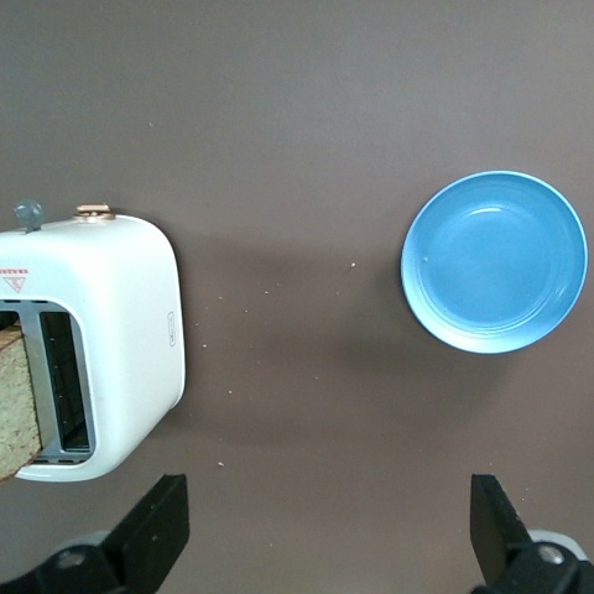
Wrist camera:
Operator: how far to strafe and how far to raise or lower to aim at the toaster at pixel x=87, y=284
Report lengths in inches. Use a full sentence.
Robot: For the TCP to aim directly at the toaster at pixel x=87, y=284, the required in-plane correction is 8.2 in to the left and 2.3 in up.
Operator: how far to strafe and how far to raise or lower to aim at the blue plate at pixel x=496, y=253
Report lengths in inches. Use a full sentence.
Robot: For the TCP to aim directly at the blue plate at pixel x=496, y=253, the required in-plane correction is 6.2 in to the right and 3.3 in up.
Operator: Measure the gap from the fingertips to the bread slice at pixel x=1, y=442. Report lengths in inches. Use a full sentence.
Robot: The bread slice at pixel x=1, y=442 lies roughly 13.5 in from the fingertips.
